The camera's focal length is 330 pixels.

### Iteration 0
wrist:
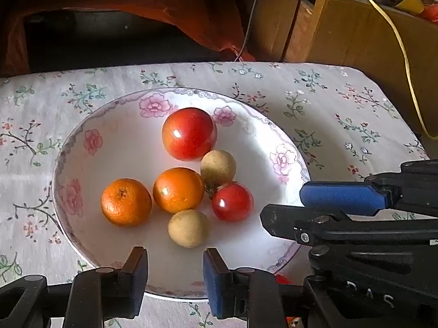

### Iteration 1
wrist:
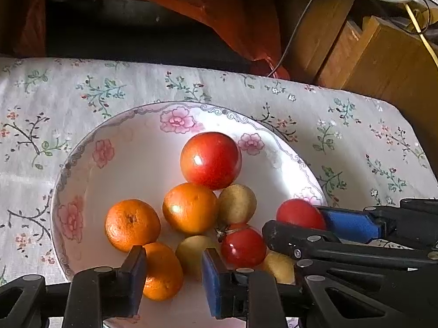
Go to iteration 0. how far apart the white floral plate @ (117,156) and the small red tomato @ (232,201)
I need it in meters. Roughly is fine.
0.10 m

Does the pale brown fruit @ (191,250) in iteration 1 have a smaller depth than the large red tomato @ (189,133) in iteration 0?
yes

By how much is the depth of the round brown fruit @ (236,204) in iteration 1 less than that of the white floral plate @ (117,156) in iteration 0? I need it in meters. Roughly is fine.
0.05 m

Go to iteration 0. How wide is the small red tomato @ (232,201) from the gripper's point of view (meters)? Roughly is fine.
0.03 m

